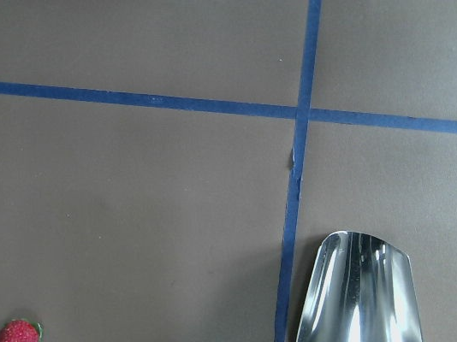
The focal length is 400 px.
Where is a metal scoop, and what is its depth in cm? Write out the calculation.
Pixel: (359, 328)
Edges: (299, 320), (419, 320)
Apparent size = 419 - 299 = 120 px
Real size: about 9.3 cm
Distance from the camera = focal length * real size / apparent size = 400 * 9.3 / 120 = 31.0 cm
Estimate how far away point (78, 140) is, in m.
0.33
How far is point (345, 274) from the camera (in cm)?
31.4
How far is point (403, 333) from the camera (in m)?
0.31
